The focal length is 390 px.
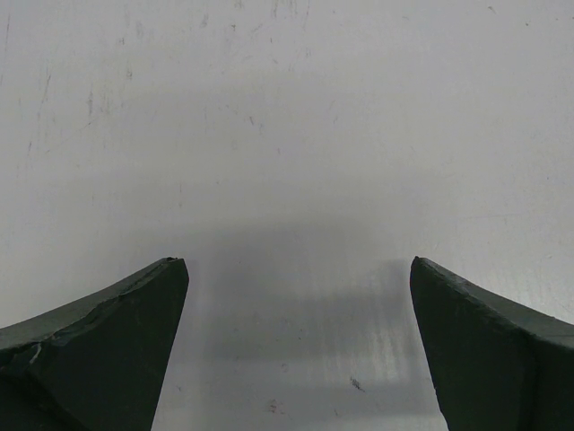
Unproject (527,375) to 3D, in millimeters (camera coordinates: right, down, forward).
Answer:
(45, 30, 70)

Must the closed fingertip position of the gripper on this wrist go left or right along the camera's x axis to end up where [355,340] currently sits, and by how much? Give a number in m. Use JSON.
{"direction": "right", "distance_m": 0.025}

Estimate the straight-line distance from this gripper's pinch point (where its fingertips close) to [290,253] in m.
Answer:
0.021

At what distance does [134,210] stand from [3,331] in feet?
0.352

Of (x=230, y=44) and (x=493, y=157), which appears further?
(x=230, y=44)

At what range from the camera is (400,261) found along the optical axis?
16.2 centimetres

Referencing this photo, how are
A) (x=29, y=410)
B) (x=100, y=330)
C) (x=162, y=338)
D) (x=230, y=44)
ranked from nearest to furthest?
(x=29, y=410), (x=100, y=330), (x=162, y=338), (x=230, y=44)

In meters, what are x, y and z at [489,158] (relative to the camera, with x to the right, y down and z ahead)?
(0.089, -0.025, 0.168)

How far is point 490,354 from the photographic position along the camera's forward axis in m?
0.085

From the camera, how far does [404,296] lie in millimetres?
158

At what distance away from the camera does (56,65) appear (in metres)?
0.213

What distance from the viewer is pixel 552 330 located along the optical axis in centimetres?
7.7

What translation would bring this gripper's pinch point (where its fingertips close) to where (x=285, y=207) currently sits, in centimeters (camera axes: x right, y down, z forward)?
(-0.4, -2.3, 2.6)

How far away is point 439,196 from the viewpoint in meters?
0.167

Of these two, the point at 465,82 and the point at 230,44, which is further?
the point at 230,44

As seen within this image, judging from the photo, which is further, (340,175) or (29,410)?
(340,175)

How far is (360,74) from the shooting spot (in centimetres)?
18.6

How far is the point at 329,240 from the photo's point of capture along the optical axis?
16.9 cm

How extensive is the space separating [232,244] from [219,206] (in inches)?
0.76

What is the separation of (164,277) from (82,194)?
0.091 metres

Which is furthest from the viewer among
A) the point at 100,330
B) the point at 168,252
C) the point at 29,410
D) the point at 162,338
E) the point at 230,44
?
the point at 230,44

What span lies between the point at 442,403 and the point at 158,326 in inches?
3.57

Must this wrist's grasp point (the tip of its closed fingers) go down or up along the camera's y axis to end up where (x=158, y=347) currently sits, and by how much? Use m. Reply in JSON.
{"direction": "down", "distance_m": 0.022}

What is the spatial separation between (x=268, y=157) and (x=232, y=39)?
69 mm

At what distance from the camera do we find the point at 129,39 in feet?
0.691

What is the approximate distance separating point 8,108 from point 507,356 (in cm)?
24.9

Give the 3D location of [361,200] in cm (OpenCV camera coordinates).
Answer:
(3.3, -0.7, 17.1)
